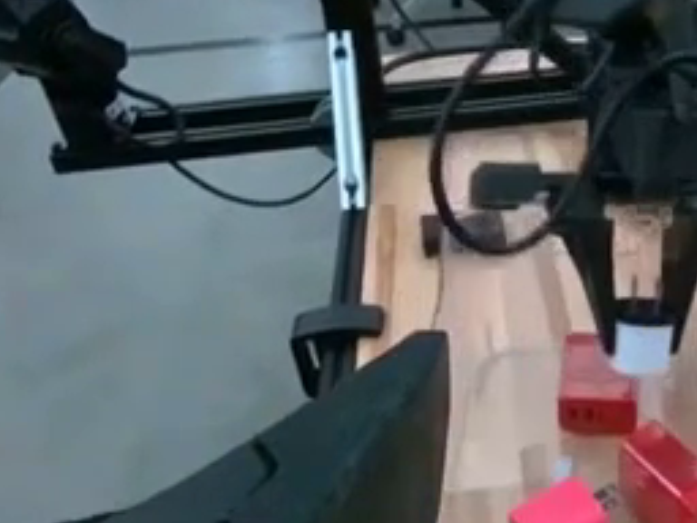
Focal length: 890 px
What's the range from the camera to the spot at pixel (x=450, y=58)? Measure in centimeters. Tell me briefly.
Around 92.2 cm.
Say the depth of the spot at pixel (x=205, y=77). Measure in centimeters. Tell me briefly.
Its depth is about 308.3 cm.
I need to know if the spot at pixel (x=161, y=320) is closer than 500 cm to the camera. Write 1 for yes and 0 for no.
1
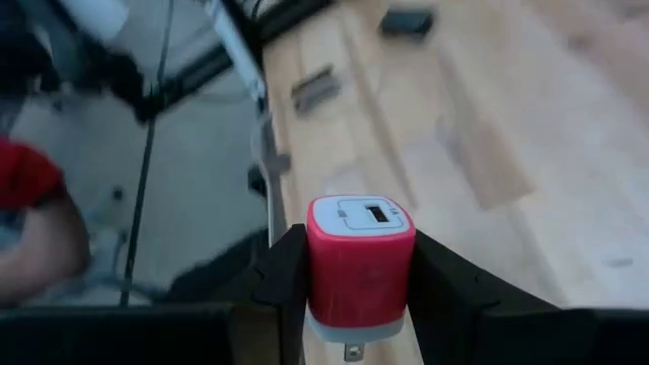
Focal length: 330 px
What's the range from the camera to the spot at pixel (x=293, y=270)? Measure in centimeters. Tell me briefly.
Around 7.4 cm.
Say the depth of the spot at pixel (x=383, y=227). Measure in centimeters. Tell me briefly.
Its depth is about 8.7 cm.
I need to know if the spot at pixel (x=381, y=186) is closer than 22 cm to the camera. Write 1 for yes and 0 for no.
0
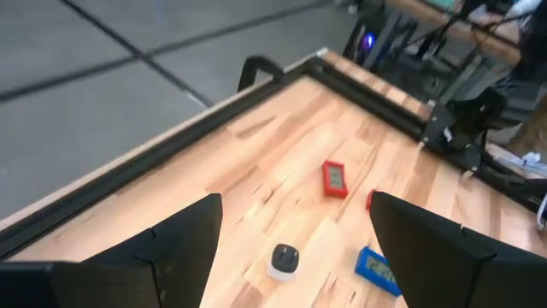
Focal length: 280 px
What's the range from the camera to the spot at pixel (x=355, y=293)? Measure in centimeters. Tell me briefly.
Around 34.0 cm.
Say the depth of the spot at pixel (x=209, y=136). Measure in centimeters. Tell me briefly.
Its depth is about 45.4 cm.
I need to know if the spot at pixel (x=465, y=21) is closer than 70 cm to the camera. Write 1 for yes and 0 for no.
0
